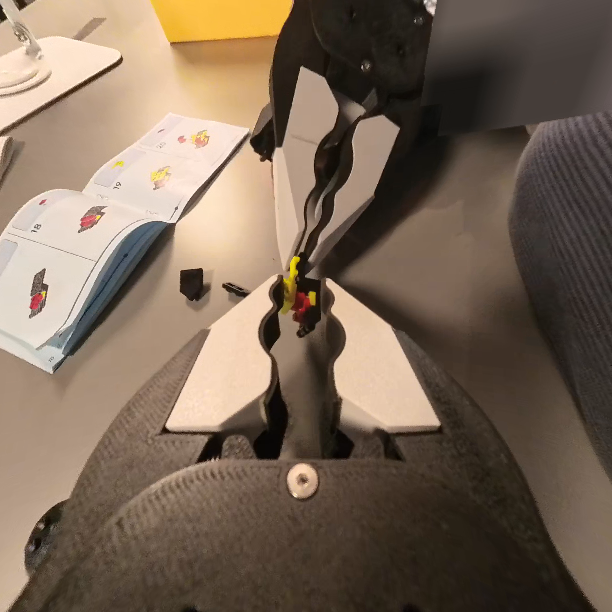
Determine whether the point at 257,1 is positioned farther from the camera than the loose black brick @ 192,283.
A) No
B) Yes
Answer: B
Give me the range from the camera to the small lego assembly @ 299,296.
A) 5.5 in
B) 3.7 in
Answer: A
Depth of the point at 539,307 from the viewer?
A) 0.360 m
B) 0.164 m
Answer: B
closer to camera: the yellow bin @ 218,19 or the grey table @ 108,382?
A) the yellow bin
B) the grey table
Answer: B
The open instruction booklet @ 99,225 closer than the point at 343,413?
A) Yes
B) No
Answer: B
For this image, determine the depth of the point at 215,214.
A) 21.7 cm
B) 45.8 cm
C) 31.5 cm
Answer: A
